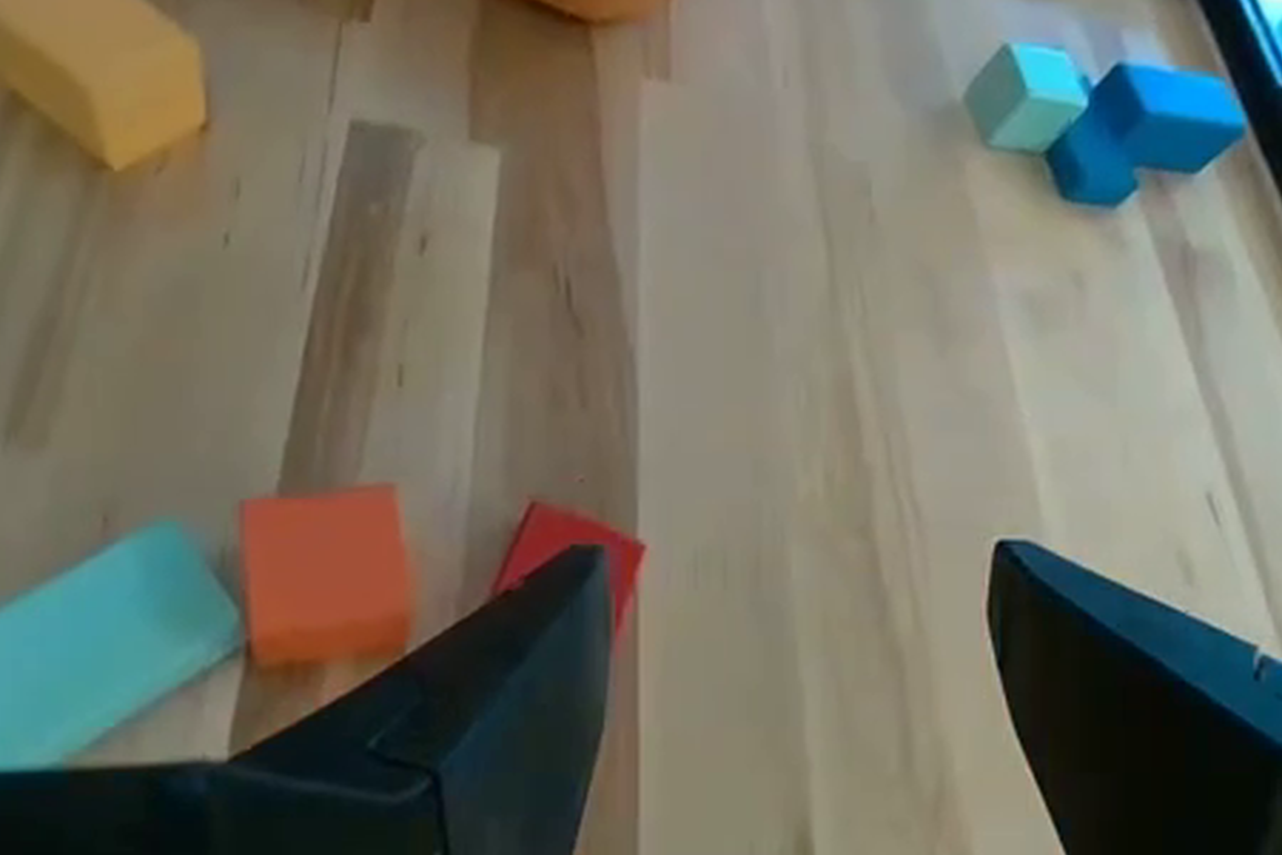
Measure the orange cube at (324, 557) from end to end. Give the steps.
Physical size ≈ 3.5 cm
Endpoints: (319, 493), (334, 658)
Size in pixels = √((334 − 319)² + (658 − 493)²) = 166 px
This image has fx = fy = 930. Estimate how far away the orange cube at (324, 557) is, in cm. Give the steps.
Distance from the camera = focal length × physical size / size in pixels = 930 × 3.5 / 166 = 19.6 cm
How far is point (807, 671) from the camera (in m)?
0.243
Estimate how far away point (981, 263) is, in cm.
34.2
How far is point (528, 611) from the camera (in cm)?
8.5
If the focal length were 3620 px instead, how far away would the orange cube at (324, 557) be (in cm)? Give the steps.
Distance from the camera = focal length × physical size / size in pixels = 3620 × 3.5 / 166 = 76.3 cm
